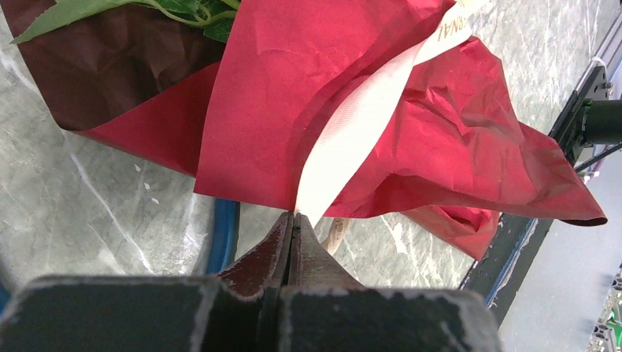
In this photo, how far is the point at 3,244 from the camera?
0.486 feet

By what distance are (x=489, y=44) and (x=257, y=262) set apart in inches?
14.32

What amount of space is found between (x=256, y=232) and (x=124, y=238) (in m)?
0.076

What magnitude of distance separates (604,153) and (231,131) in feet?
1.862

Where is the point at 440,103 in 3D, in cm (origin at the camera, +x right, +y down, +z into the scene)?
(8.6, -4.8, 22.5)

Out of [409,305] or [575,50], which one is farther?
[575,50]

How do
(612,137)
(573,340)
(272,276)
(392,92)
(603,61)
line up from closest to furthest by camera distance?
(272,276)
(392,92)
(612,137)
(603,61)
(573,340)

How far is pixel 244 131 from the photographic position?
0.145 meters

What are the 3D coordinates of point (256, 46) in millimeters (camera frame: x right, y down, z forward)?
(-23, -54, 142)

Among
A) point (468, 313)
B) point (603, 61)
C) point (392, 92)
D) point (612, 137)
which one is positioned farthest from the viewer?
point (603, 61)

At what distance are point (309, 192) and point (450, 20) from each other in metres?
0.129

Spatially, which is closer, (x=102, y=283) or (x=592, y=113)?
(x=102, y=283)

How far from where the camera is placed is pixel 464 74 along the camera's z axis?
0.239m

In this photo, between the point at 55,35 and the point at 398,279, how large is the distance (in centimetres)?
29.3

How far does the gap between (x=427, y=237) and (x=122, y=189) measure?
26.4 centimetres

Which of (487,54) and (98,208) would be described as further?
(487,54)

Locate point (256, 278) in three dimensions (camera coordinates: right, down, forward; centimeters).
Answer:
(-1.3, 2.4, 7.8)

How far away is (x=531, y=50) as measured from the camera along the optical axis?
40.4 centimetres

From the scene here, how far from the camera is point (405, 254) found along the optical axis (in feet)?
1.016

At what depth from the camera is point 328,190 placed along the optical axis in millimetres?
151

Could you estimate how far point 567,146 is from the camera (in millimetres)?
473

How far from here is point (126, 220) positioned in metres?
0.175

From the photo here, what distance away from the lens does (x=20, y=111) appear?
0.482ft
